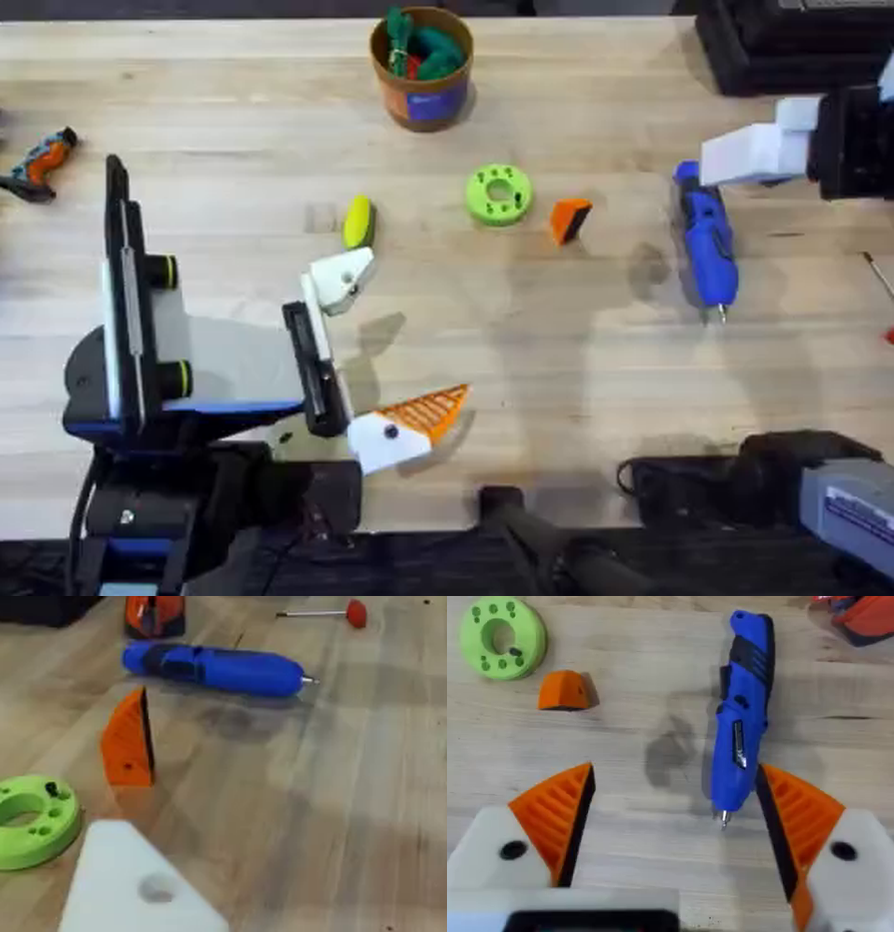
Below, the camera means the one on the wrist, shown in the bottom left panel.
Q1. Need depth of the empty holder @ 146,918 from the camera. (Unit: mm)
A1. about 125 mm

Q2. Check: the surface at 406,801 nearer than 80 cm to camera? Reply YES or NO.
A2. YES

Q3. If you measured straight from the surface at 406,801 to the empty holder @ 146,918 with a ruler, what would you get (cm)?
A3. about 34.8 cm

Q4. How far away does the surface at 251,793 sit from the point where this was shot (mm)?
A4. about 437 mm

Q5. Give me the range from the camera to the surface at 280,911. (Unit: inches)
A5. about 13.5 in

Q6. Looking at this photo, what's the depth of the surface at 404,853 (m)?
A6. about 0.382 m

